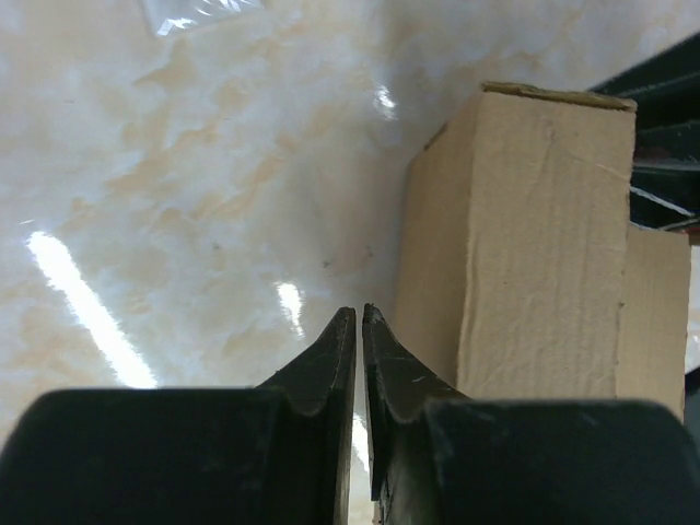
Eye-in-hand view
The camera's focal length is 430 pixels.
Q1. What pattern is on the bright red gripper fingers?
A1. The fingers are black and plain, not red.

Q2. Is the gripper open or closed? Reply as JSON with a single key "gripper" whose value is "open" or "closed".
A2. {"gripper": "closed"}

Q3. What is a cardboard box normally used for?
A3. Packing, storing or shipping things

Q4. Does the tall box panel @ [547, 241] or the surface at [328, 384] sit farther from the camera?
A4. the tall box panel @ [547, 241]

